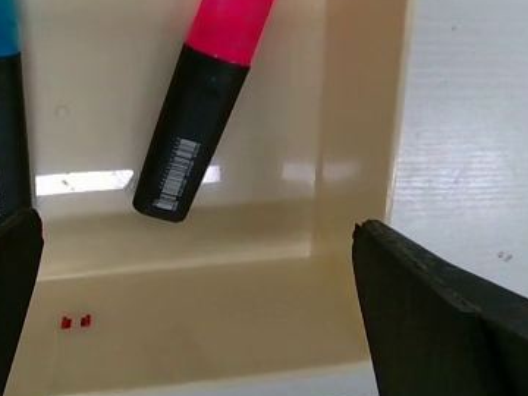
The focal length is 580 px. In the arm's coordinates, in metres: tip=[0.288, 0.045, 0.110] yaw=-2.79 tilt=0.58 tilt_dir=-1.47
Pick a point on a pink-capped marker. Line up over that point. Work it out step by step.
Pink-capped marker: at (204, 93)
Where the gripper would land: (169, 137)
Gap right in the picture ≈ 0.014 m
Gap up in the picture ≈ 0.018 m
Picture right, in the arm's axes = (cos(yaw), sin(yaw)) = (cos(-2.79), sin(-2.79)) = (-0.939, -0.344)
Picture up, in the arm's axes = (-sin(yaw), cos(yaw)) = (0.344, -0.939)
Move = gap right · picture right + gap up · picture up = 0.014 · (-0.939, -0.344) + 0.018 · (0.344, -0.939) = (-0.007, -0.022) m
Goal = tip + move = (0.288, 0.045) + (-0.007, -0.022) = (0.281, 0.023) m
Distance to move = √((-0.007)² + (-0.022)²) = 0.023 m
Already lined up (within 0.02 m)? 0.023 ≥ 0.02, so no
